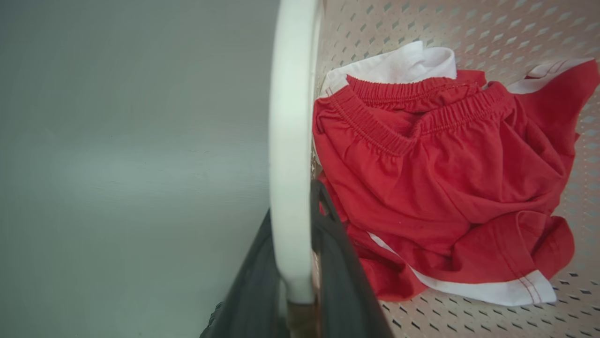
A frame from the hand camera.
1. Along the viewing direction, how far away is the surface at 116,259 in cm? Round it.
22 cm
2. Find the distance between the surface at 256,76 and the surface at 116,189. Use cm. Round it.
18 cm
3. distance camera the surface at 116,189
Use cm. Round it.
22 cm
